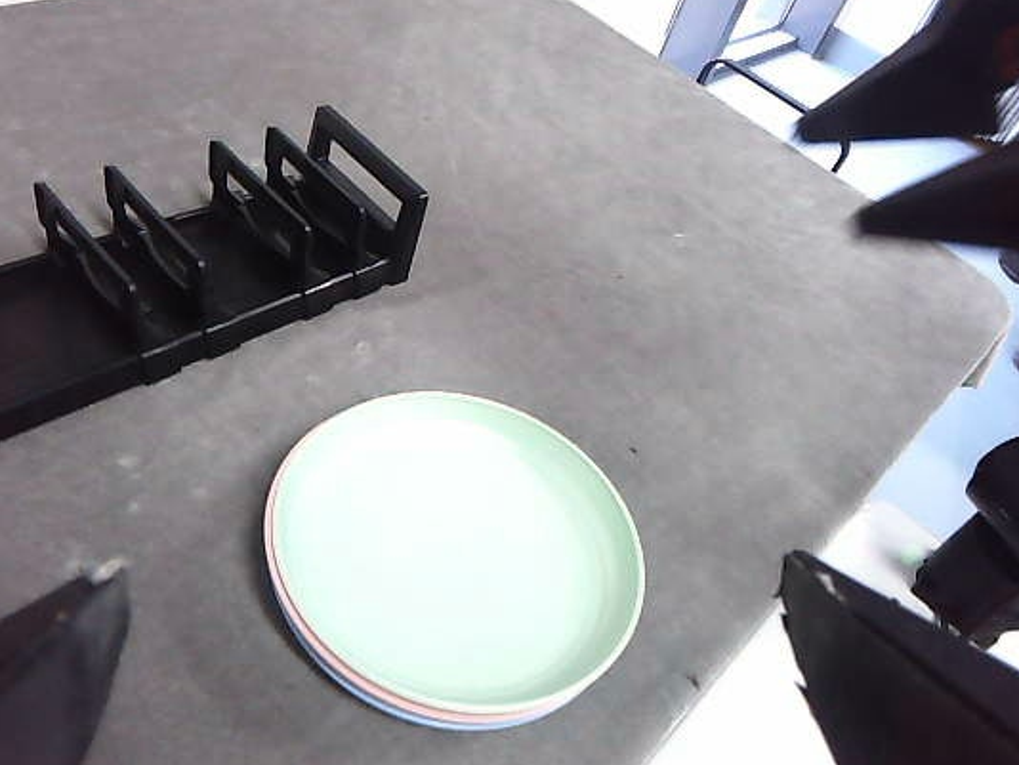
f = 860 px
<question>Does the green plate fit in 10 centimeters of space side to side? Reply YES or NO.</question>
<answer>NO</answer>
